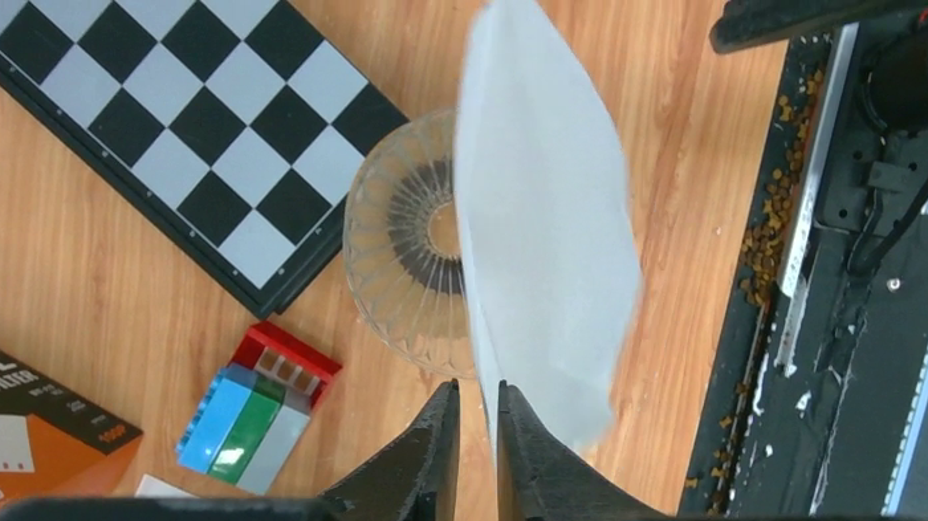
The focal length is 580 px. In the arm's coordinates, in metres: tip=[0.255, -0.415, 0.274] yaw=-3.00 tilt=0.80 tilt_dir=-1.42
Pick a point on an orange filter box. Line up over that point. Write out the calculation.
Orange filter box: pixel (15, 440)
Spot straight below the gripper: (484, 314)
Gap right in the image ~ -0.277 m
Gap up in the image ~ -0.072 m
Image right, in the arm's axes = (cos(yaw), sin(yaw)) = (cos(-3.00), sin(-3.00)) = (-0.990, -0.141)
Image up, in the arm's axes = (-sin(yaw), cos(yaw)) = (0.141, -0.990)
Move = gap right * image right + gap up * image up = -0.277 * (-0.990, -0.141) + (-0.072) * (0.141, -0.990) = (0.264, 0.110) m
Goal = tip + move = (0.255, -0.415) + (0.264, 0.110) = (0.519, -0.305) m
Distance to move = sqrt(0.264**2 + 0.110**2) = 0.286 m
Lined up to begin with (within 0.02 m)? 0.286 >= 0.02, so no
